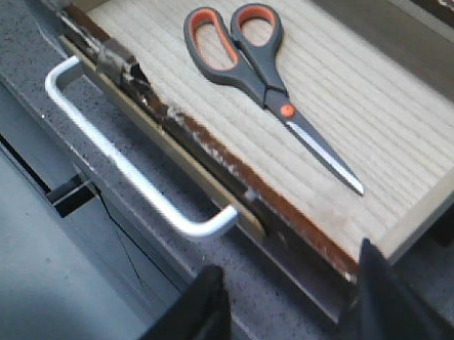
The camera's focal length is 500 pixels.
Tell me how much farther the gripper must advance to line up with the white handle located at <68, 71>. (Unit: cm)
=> About 23.3 centimetres.
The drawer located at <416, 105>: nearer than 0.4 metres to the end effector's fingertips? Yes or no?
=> Yes.
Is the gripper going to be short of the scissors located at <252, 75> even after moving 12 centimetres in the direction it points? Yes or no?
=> Yes.
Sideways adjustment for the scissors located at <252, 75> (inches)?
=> Left: 1.2 inches.
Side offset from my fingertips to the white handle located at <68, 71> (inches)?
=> Left: 5.8 inches.
